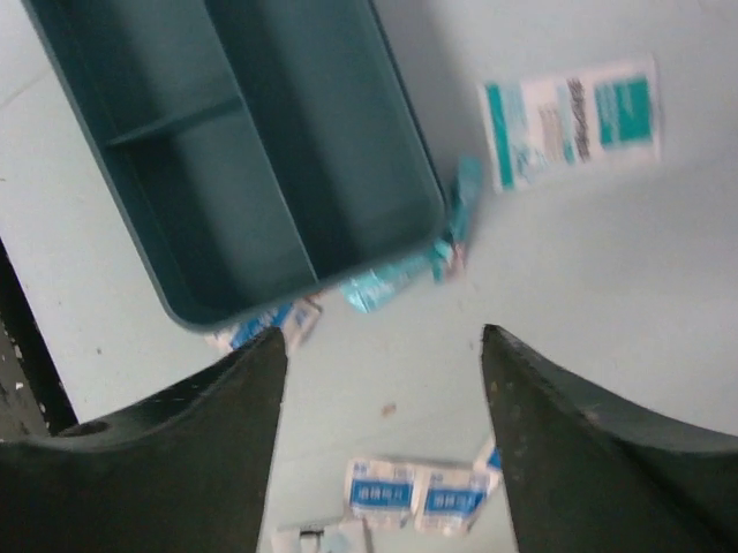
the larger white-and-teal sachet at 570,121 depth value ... 28.1 centimetres
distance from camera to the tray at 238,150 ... 27.8 centimetres
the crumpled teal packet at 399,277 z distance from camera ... 29.0 centimetres
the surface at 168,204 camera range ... 28.1 centimetres
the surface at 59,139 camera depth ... 27.7 centimetres
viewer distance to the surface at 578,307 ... 30.0 centimetres
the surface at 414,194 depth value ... 28.3 centimetres
